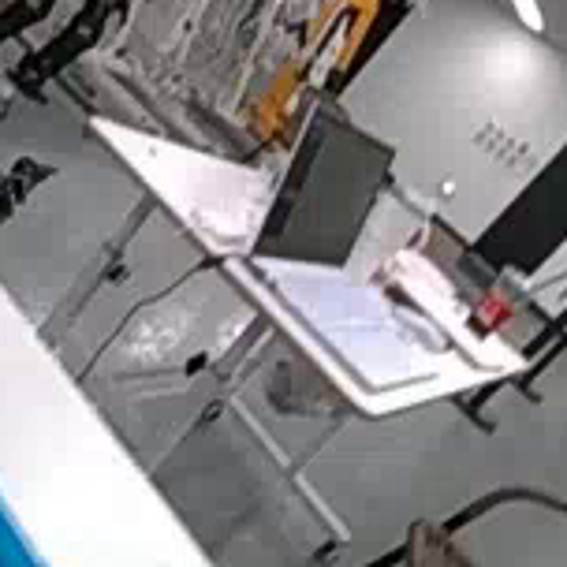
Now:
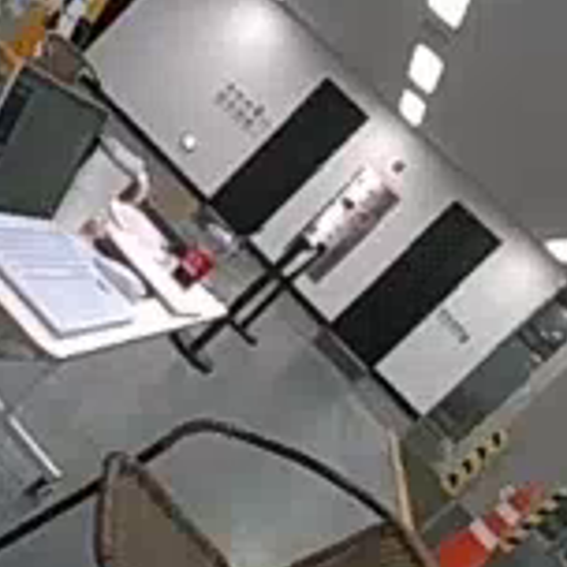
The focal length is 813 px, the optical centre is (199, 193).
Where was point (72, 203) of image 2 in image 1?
[363, 249]
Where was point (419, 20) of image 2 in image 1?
out of view
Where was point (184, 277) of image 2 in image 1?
[479, 328]
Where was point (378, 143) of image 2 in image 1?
out of view
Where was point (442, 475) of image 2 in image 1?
out of view
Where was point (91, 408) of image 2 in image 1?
[371, 468]
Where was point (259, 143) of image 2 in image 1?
[525, 183]
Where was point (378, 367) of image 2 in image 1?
out of view
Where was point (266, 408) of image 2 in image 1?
[560, 475]
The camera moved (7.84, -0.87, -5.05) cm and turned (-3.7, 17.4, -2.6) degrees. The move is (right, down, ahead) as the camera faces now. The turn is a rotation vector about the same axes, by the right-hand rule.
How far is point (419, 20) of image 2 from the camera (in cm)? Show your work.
In image 1: out of view, so can't triangulate
Depth by eye ≈ 626.9 cm
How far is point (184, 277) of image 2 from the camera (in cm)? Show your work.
In image 1: (479, 328)
Lens distortion: small
Corrected for the turn = (479, 328) rotated by (3.7, -17.4, 2.6) degrees = (216, 275)
Shift in x = 216 − 184 = 32 px
Pixels from centre = 216 − 199 = 17 px
Depth = (focal length × move right − pixels from centre × move ahead) / shift = (813 × 7.84 − 17 × (-5.05)) / 32 = (6373.92 − (-85.85)) / 32 = 6459.77 / 32 = 201.9 cm
